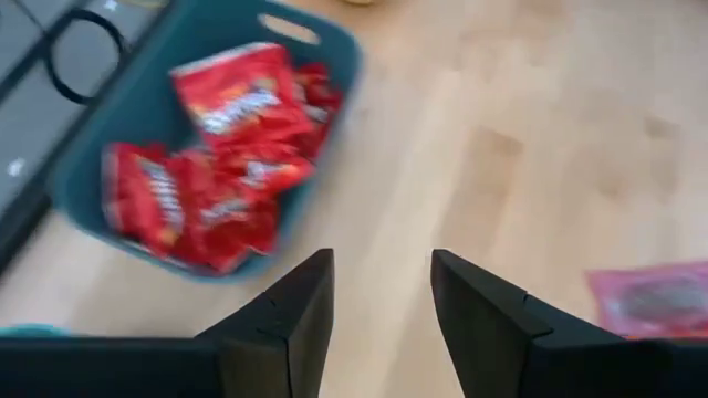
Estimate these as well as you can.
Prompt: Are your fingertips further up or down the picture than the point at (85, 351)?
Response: Up.

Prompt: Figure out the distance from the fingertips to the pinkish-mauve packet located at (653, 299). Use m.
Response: About 0.294 metres.

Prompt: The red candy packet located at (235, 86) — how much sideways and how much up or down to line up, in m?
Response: Left: 0.102 metres; up: 0.046 metres.

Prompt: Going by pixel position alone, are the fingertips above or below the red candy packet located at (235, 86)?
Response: Below.

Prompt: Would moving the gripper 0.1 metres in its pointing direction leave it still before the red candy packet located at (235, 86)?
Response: Yes.

